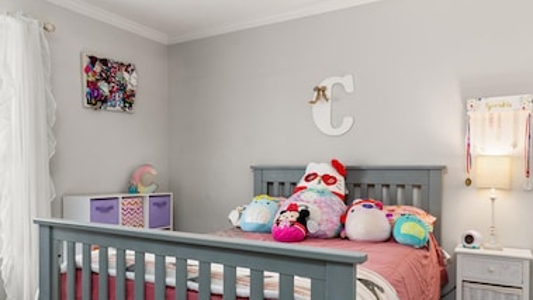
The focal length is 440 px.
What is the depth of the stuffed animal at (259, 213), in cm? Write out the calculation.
Opposite edges: (265, 194), (251, 232)
Physical size: about 29.1 cm
Size in pixels = sqrt((265 - 251)^2 + (232 - 194)^2) = 40 px
Distance from the camera = focal length * physical size / size in pixels = 440 * 29.1 / 40 = 320.1 cm
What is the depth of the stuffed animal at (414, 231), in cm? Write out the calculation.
Opposite edges: (392, 231), (430, 231)
Physical size: about 22.8 cm
Size in pixels = 430 - 392 = 38 px
Distance from the camera = focal length * physical size / size in pixels = 440 * 22.8 / 38 = 264.0 cm
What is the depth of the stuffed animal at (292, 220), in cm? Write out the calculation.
Opposite edges: (290, 202), (290, 242)
Physical size: about 26.1 cm
Size in pixels = 242 - 202 = 40 px
Distance from the camera = focal length * physical size / size in pixels = 440 * 26.1 / 40 = 287.1 cm
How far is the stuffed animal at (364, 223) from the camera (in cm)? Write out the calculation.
Opposite edges: (343, 220), (392, 220)
Physical size: about 30.3 cm
Size in pixels = 392 - 343 = 49 px
Distance from the camera = focal length * physical size / size in pixels = 440 * 30.3 / 49 = 272.1 cm
